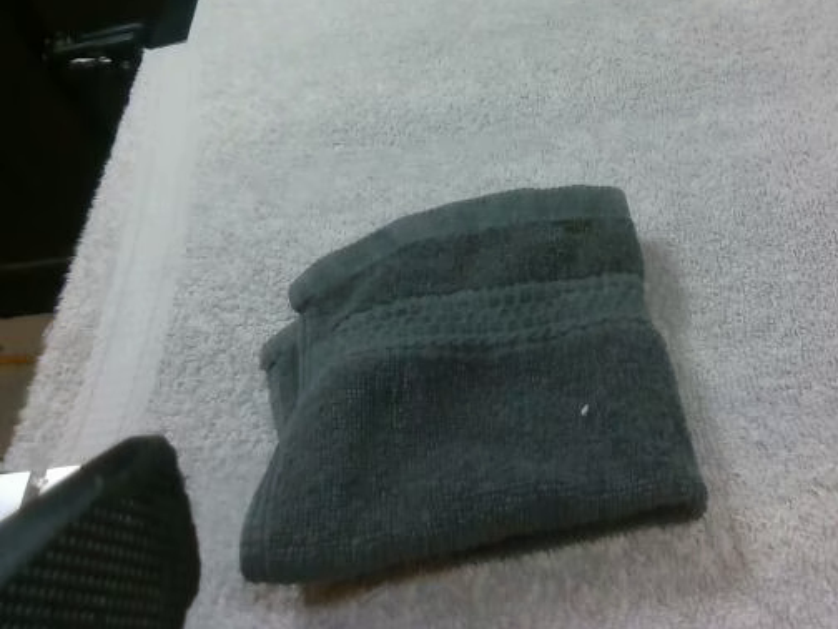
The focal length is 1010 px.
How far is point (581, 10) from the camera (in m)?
0.52
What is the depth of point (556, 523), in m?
0.32
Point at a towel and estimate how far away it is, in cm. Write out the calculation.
Position in the image: (471, 380)
Edge pixels: (272, 415), (661, 343)
Size in pixels = √((661 − 272)² + (415 − 343)²) = 396 px
Physical size ≈ 14.7 cm
Depth = focal length × physical size / size in pixels = 1010 × 14.7 / 396 = 37.5 cm
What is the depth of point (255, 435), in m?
0.38
